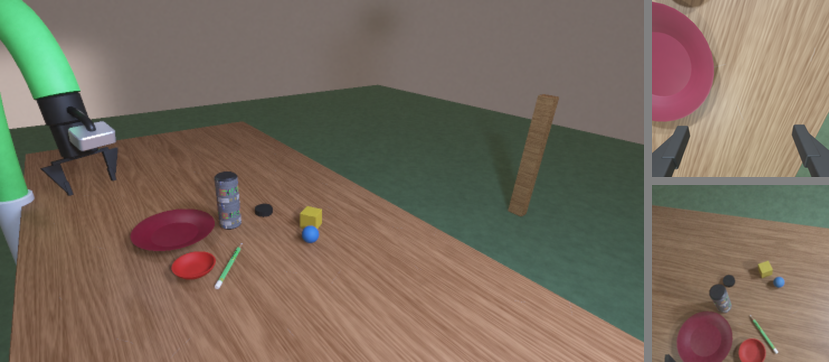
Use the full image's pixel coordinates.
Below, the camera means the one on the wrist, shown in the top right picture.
What's the 3D distance the spot at (745, 59) to the plate seen at (663, 62)?
approximately 5.2 inches

What's the 3D distance the spot at (726, 30) to the spot at (687, 19)?
approximately 2.3 inches

What's the 3D distance the spot at (790, 47) to the spot at (701, 68)?
approximately 5.7 inches

What's the 3D distance the spot at (701, 78) to the spot at (704, 108)?
approximately 2.3 inches

Where along the depth axis is the spot at (726, 30), counting from the camera?
approximately 10.1 inches

The spot at (701, 68) — depth?
approximately 10.3 inches

How far is the plate seen at (663, 62) from me, looking through this camera?
approximately 10.6 inches

How far away does the spot at (790, 47) sit from the point where this was shot?
approximately 10.3 inches

